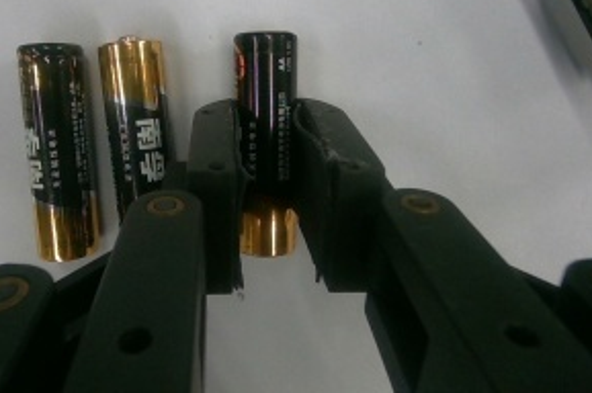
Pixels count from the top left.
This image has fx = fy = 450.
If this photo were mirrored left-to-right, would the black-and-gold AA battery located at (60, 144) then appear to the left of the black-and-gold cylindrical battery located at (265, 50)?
No.
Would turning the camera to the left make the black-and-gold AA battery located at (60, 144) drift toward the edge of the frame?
No.
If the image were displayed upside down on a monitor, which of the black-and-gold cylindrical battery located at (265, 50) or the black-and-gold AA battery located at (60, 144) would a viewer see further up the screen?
The black-and-gold AA battery.
